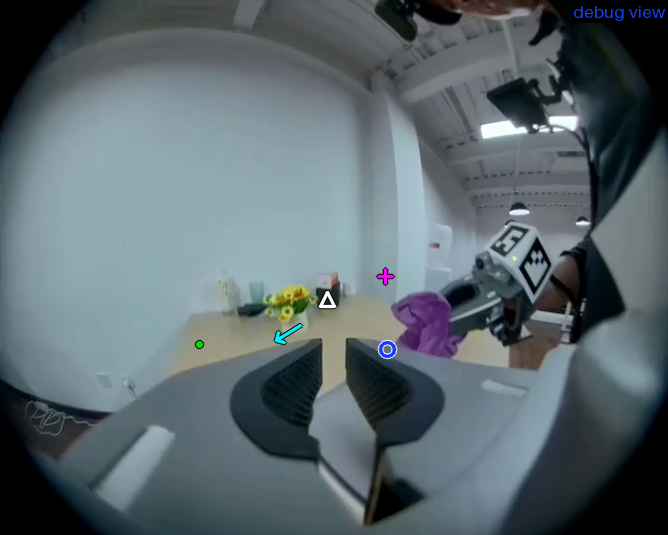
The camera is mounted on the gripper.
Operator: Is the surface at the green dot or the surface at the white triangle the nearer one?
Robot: The surface at the green dot.
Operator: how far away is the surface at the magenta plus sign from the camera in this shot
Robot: 125.5 centimetres.
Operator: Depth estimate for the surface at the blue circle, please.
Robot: 9.0 centimetres.
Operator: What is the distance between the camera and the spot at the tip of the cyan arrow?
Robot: 50.3 centimetres.
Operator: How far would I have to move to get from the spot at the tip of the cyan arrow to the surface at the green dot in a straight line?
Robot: 27.7 centimetres.
